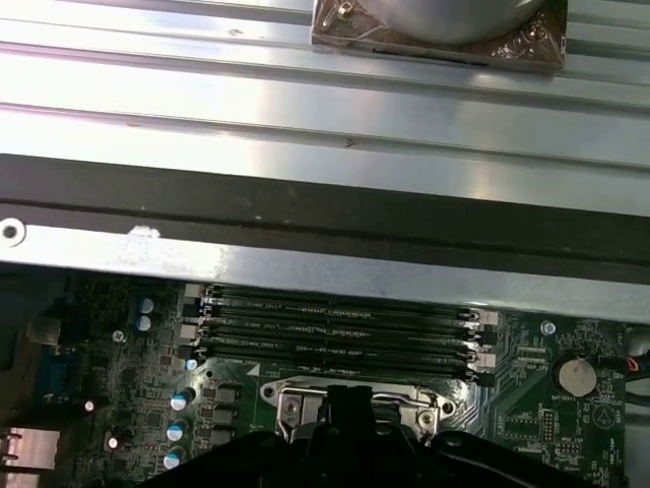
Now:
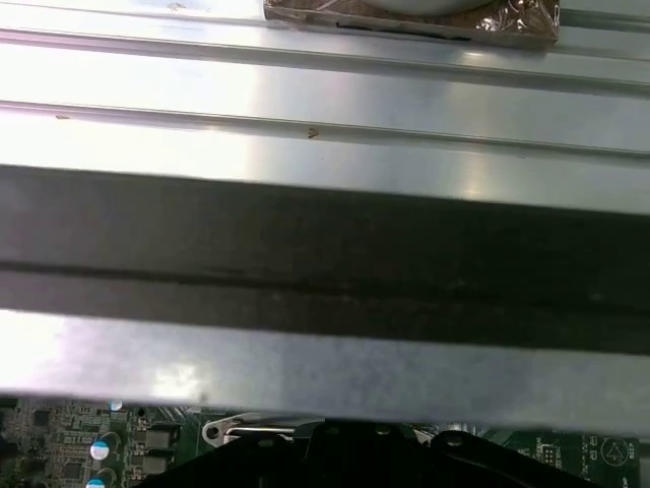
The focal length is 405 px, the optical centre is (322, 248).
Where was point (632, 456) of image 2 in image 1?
[619, 421]
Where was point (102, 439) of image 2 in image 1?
[178, 394]
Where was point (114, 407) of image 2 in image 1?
[186, 369]
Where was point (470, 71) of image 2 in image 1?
[487, 92]
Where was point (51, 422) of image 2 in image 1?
[135, 379]
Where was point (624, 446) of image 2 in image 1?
[612, 413]
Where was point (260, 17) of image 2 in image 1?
[307, 42]
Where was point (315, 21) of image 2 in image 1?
[355, 47]
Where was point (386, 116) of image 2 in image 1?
[414, 129]
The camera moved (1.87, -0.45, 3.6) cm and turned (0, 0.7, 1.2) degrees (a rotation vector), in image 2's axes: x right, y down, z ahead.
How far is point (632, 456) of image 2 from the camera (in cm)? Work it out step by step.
Match in image 1: (619, 421)
Lens distortion: small
Corrected for the turn = (619, 421) rotated by (0, -0.7, -1.2) degrees = (615, 413)
Disparity in y = 413 - 456 = -43 px
Pixels from centre = 413 - 248 = 165 px
Depth = (focal length × move down - pixels from centre × move ahead) / disparity = (405 × (-0.45) - 165 × 3.6) / (-43) = (-182.25 - 594) / (-43) = -776.25 / (-43) = 18.1 cm
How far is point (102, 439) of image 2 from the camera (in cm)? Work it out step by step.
Match in image 1: (178, 394)
Lens distortion: small
Corrected for the turn = (178, 394) rotated by (0, -0.7, -1.2) degrees = (176, 398)
Disparity in x = 176 - 102 = 74 px
Pixels from centre = 176 - 322 = -146 px
Depth = (focal length × move right - pixels from centre × move ahead) / disparity = (405 × 1.87 - (-146) × 3.6) / 74 = (757.35 - (-525.6)) / 74 = 1282.95 / 74 = 17.3 cm
